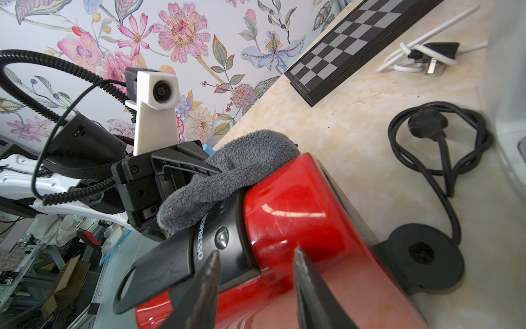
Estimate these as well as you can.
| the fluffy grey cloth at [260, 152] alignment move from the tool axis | right: 0.1 centimetres, up: 2.8 centimetres |
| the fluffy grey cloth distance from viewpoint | 14.2 centimetres |
